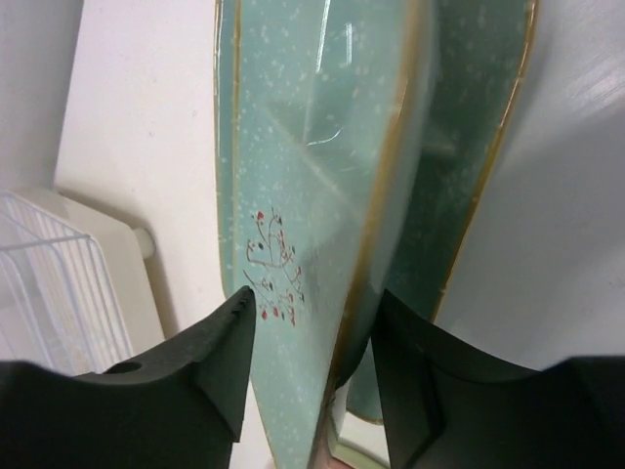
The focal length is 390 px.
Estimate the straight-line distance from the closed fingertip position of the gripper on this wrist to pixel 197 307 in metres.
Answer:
0.22

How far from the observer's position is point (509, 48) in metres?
0.12

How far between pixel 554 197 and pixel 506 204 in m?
0.02

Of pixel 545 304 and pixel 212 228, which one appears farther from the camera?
pixel 212 228

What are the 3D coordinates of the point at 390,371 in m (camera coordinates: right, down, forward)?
(0.020, 0.038, 0.107)

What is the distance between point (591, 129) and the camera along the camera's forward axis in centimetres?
11.8

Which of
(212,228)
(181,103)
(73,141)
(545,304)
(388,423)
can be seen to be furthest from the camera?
(73,141)

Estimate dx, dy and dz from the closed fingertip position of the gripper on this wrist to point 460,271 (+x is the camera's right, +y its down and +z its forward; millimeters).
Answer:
(62, -9, 13)

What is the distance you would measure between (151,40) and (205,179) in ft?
0.32

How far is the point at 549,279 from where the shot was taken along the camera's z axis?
14.0cm

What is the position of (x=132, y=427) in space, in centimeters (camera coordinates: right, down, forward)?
(-2.6, 2.6, 5.3)

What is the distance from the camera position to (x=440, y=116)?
0.13 metres

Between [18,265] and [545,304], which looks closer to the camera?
[545,304]

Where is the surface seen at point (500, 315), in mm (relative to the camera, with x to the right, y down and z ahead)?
(76, 32, 157)

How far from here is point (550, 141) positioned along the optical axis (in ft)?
0.41

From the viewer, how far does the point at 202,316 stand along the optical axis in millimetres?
338

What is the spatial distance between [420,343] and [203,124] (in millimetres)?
209

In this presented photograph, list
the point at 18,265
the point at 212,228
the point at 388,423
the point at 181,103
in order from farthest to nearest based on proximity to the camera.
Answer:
the point at 18,265 > the point at 212,228 > the point at 181,103 > the point at 388,423

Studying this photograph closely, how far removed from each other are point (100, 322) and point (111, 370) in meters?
0.36

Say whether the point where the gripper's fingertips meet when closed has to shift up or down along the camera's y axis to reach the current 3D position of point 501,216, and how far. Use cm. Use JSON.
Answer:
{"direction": "up", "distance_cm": 3.1}

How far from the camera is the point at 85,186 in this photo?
0.42 meters

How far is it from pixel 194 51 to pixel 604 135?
212 millimetres

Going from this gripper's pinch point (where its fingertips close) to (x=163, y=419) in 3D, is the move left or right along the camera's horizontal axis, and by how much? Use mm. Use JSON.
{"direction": "left", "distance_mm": 22}

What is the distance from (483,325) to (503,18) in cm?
11.6

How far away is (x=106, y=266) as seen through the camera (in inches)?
12.38

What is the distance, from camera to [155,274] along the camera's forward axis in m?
0.37

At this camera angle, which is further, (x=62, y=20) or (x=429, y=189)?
(x=62, y=20)
